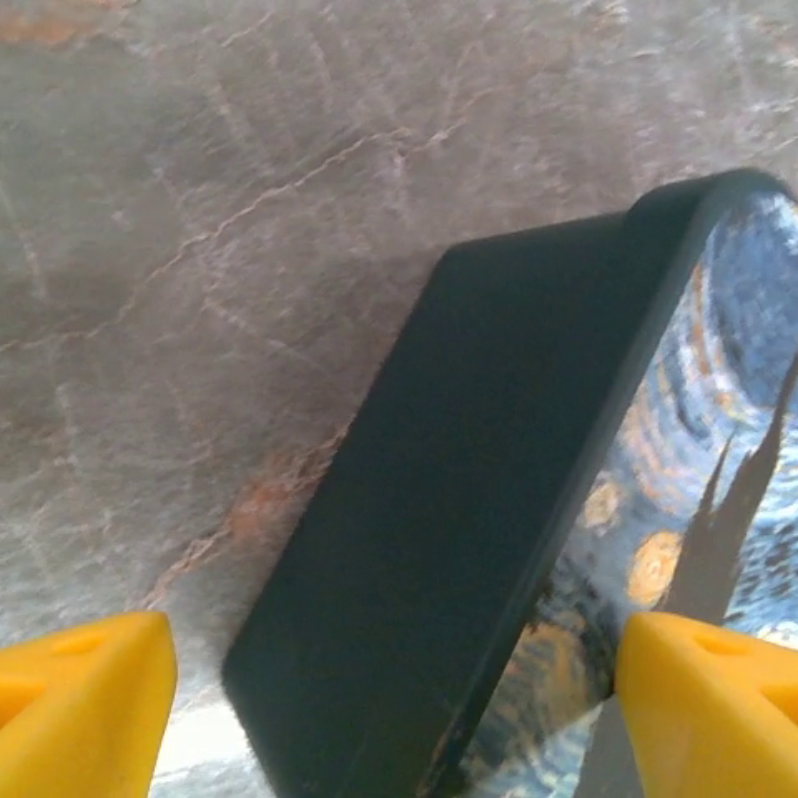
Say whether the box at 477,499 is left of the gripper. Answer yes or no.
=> no
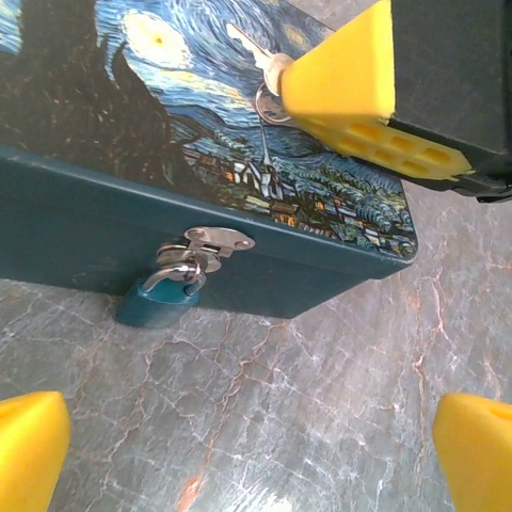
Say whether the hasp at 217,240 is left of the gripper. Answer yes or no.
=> yes
